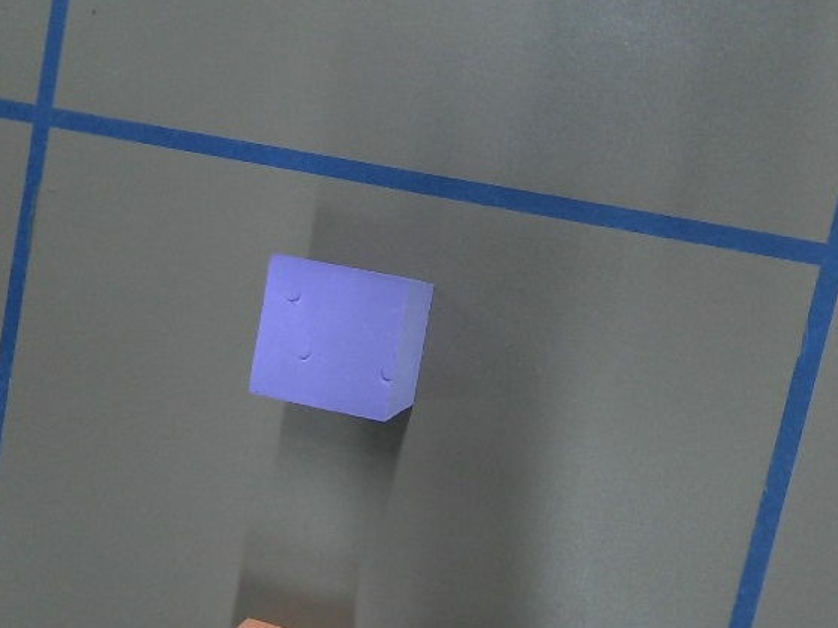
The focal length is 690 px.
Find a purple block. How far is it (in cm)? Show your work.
Position in the image: (341, 331)
Edges: (259, 324), (420, 354)
Size in the image = √((420 − 259)² + (354 − 324)²) = 164 px
Actual size ≈ 7.3 cm
Distance = focal length × actual size ÷ size in the image = 690 × 7.3 ÷ 164 = 30.7 cm
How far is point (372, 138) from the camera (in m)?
0.338
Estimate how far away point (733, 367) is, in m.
0.316
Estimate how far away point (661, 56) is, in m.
0.313
